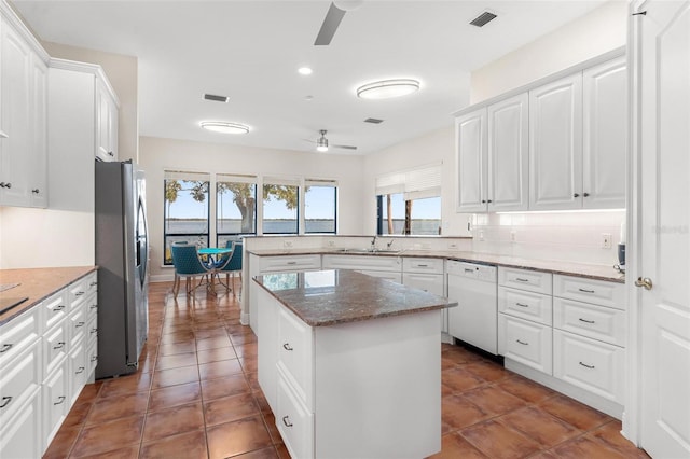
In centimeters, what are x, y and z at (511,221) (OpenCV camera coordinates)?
(166, -8, 354)

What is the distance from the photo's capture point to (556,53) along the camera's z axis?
303cm

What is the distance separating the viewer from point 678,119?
163 centimetres

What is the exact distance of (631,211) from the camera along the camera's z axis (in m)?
1.97

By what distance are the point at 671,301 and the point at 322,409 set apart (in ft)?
5.51

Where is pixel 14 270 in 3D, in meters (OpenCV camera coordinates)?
(-2.39, 0.30, 2.56)

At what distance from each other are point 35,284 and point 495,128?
365 centimetres

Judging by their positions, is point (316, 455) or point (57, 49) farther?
point (57, 49)

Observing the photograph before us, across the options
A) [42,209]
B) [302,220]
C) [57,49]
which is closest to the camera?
[42,209]

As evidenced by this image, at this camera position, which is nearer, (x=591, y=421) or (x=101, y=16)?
(x=591, y=421)

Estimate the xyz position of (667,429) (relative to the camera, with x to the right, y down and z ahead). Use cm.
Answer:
(153, 95, 168)

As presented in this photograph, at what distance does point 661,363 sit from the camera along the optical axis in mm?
1733

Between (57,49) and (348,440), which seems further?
(57,49)

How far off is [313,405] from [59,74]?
3.02m

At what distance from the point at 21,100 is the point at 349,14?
92.9 inches

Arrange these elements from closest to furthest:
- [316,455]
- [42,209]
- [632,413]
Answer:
[316,455], [632,413], [42,209]

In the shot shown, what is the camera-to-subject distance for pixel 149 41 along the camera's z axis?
3238 mm

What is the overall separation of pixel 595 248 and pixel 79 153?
4.06 meters

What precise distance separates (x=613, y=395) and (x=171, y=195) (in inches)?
289

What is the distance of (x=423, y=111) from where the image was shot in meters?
5.35

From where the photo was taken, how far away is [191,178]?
725 centimetres

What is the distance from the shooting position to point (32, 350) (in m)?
1.67

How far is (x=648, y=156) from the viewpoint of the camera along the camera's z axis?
1.84 meters
